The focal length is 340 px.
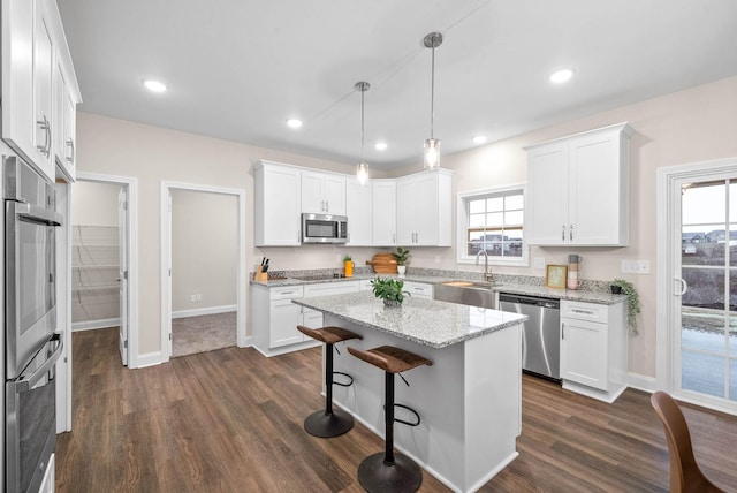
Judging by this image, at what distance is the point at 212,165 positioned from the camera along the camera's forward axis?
4281 mm

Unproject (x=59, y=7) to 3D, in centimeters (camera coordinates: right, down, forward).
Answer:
(-178, -138, 195)

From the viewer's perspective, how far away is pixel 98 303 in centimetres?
548

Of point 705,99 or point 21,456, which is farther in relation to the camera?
point 705,99

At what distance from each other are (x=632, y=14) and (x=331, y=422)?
3.35 meters

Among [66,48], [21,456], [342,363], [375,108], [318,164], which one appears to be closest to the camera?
[21,456]

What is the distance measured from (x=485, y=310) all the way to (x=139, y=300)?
145 inches

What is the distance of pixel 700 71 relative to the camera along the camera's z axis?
8.78 ft

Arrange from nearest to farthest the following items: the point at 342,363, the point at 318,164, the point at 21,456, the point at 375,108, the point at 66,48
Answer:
1. the point at 21,456
2. the point at 66,48
3. the point at 342,363
4. the point at 375,108
5. the point at 318,164

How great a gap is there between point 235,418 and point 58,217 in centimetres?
196

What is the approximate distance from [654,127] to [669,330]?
73.7 inches

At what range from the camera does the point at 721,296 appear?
112 inches

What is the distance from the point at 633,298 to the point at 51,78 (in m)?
4.50

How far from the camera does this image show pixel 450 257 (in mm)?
4996

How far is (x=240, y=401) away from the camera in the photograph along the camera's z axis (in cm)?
299

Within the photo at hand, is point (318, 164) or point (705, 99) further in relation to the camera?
point (318, 164)

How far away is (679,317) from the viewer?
10.0 feet

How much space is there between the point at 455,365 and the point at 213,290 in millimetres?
5922

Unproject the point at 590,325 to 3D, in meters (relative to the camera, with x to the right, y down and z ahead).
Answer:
(1.99, 0.71, 3.04)

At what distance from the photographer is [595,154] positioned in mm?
3230

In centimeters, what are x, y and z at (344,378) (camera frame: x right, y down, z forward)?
(-20, 110, 282)

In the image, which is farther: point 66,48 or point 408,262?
point 408,262

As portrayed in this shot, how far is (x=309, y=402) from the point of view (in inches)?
117
